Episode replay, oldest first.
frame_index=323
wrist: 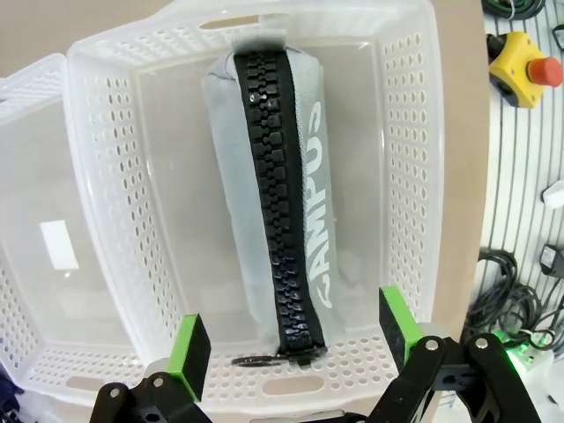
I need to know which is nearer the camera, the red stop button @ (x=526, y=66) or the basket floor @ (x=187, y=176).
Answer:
The basket floor is nearer.
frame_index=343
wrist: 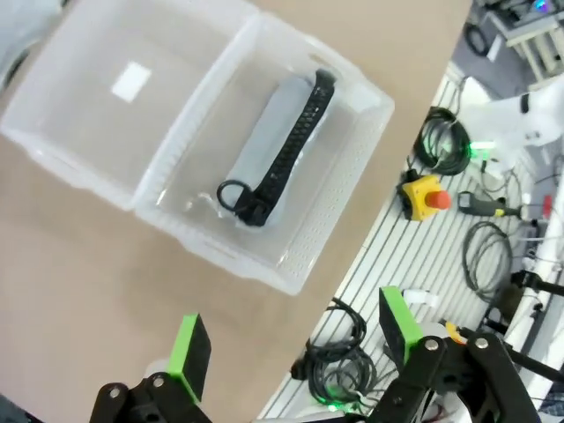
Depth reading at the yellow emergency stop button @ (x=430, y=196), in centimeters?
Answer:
Maybe 58.8 cm.
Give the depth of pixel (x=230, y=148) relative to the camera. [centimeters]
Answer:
Pixel (x=230, y=148) sits about 41.3 cm away.
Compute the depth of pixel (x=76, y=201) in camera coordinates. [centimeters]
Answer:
I'd say 36.1 cm.
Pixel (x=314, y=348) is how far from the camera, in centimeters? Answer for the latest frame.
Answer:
60.1 cm from the camera.
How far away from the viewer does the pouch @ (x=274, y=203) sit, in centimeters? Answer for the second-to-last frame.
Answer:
It's roughly 15.0 cm from the lens.
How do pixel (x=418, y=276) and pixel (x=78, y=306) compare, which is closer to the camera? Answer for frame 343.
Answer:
Closer: pixel (x=78, y=306)
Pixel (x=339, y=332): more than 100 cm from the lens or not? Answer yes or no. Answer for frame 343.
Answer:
no
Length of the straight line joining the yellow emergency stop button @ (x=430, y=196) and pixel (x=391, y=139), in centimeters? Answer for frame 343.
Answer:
17.9 cm or so.
